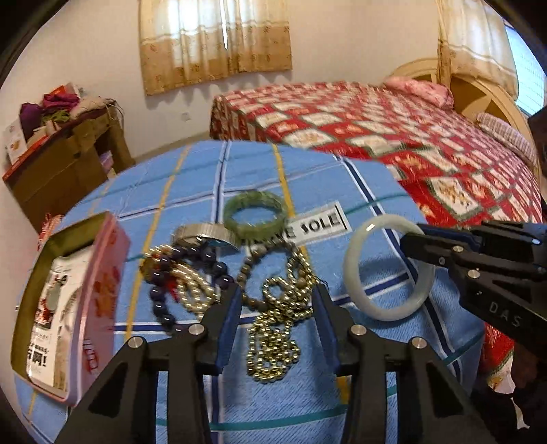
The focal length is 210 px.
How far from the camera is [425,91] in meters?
1.029

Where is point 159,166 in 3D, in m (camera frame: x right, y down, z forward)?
(-0.201, -0.119, 0.309)

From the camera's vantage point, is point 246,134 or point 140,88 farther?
point 140,88

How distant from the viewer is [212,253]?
0.170m

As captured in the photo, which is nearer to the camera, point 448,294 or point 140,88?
point 448,294

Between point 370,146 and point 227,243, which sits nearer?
point 227,243

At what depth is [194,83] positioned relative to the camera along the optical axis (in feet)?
4.775

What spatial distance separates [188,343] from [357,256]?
0.104m

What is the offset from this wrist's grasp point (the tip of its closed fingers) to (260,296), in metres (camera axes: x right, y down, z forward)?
(-0.011, 0.010, 0.021)

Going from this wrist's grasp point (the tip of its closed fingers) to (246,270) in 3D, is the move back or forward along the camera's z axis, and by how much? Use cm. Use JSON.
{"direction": "forward", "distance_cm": 3.2}

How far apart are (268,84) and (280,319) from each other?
7.724 ft

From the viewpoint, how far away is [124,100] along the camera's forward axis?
1268mm

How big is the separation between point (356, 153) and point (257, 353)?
0.319m

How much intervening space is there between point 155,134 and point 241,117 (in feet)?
5.300

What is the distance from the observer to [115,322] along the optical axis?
0.134 metres

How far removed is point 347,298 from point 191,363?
0.116 meters

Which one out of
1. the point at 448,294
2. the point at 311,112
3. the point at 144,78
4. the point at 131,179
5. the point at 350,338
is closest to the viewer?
the point at 350,338

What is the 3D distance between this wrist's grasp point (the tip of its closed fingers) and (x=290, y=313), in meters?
0.021

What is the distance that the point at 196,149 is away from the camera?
335 millimetres

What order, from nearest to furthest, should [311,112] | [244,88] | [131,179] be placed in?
[131,179] → [311,112] → [244,88]

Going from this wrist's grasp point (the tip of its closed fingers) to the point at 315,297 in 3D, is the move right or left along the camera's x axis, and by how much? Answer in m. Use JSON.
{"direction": "right", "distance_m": 0.021}

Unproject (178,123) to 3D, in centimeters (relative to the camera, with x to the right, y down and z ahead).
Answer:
(-97.6, -112.2, 172.0)

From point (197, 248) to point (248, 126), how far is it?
1.909ft

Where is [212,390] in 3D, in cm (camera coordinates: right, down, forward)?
(-4.0, 9.8, 10.2)

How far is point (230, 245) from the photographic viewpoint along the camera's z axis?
180 millimetres

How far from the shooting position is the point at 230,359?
0.118m

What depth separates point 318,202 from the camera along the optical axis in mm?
206
